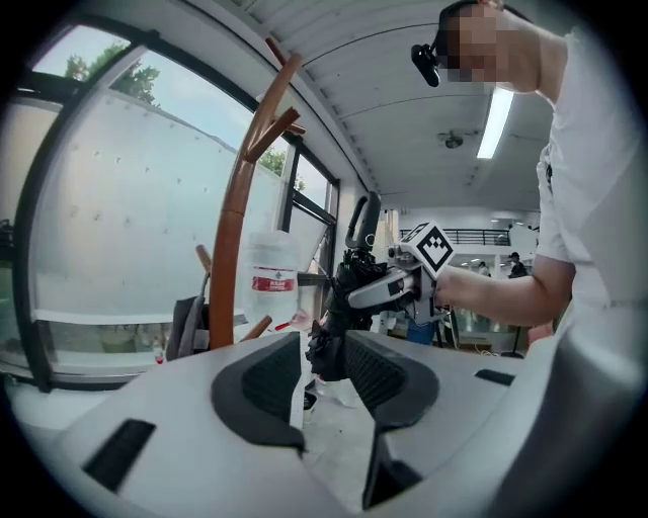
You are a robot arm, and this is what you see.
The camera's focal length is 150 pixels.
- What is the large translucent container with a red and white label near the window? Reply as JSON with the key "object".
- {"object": "water jug"}
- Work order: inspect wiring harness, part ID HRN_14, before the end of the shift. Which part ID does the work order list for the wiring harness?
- HRN_14
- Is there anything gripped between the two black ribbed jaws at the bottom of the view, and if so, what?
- No object is clearly gripped between the black ribbed jaws.
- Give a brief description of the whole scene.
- A person in a white short-sleeved shirt, with a pixelated face and a black device worn on the head, stands at the right holding a device with a black and white square marker on it. On the left, a brown wooden stand with pegs rises in front of large dark-framed windows. The room has a white ceiling with a bright strip light and a railing in the background.
- Depth-wise, the surface at (323, 242) or the surface at (293, 146): which comes first?
- the surface at (293, 146)
- What distance separates the rack @ (238, 234) from the camera?
- 176 mm
